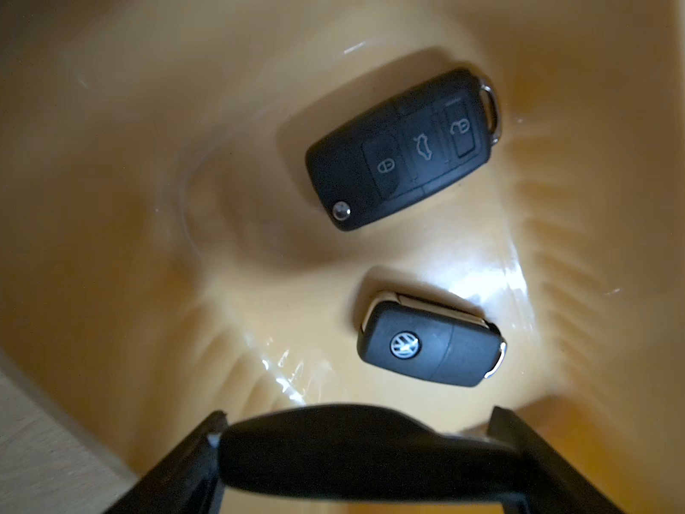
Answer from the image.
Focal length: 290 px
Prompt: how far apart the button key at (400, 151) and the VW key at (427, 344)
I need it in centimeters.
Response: 7.7 cm

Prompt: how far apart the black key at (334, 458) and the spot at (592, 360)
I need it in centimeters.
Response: 11.6 cm

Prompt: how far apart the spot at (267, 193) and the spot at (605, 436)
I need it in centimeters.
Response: 18.1 cm

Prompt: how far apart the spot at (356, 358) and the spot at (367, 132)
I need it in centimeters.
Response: 10.1 cm

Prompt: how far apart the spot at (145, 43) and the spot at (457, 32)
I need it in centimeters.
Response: 10.7 cm

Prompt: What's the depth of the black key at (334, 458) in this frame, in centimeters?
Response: 6.2 cm

